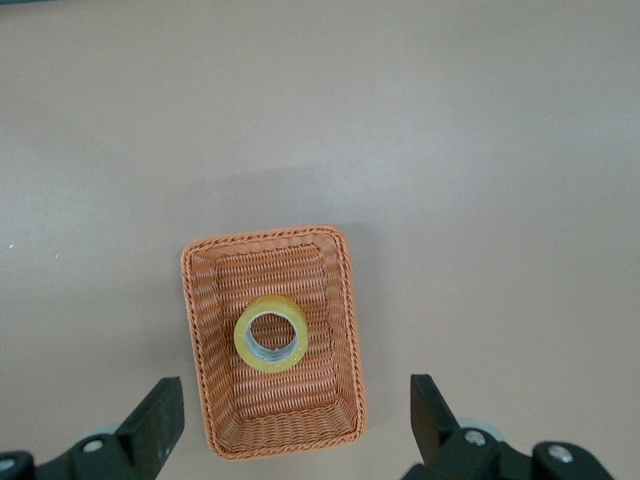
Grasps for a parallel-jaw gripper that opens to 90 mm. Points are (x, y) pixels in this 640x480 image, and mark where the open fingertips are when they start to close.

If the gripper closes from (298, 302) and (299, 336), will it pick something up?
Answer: No

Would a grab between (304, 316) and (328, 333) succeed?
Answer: No

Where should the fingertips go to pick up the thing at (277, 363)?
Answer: [[284, 338], [307, 358]]

